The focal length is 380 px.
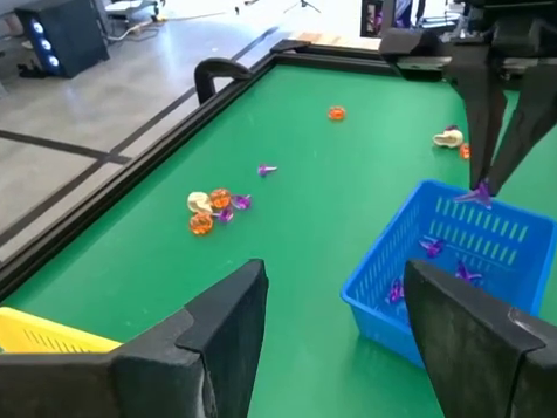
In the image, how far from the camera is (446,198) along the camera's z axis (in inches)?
12.84

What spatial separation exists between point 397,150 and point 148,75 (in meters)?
2.744

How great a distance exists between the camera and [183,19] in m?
3.929

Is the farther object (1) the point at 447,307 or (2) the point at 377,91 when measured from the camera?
(2) the point at 377,91

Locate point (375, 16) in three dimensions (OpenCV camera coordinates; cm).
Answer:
(57.1, -113.3, 220.4)

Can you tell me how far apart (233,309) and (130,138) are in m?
2.228

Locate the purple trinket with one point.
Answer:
[481,194]

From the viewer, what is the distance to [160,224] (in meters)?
0.401

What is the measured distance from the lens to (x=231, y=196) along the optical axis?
0.425 meters

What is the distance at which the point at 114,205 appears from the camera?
434 mm

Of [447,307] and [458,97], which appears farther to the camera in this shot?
[458,97]

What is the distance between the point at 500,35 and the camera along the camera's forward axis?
22.6cm

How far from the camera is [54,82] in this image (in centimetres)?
285.4

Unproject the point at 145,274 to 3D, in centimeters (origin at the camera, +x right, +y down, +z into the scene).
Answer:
(-11.9, 5.9, 34.7)

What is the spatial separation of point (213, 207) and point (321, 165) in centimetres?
14.2

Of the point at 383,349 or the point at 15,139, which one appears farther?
the point at 15,139

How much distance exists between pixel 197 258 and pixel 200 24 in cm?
392.4

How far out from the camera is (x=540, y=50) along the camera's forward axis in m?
0.222
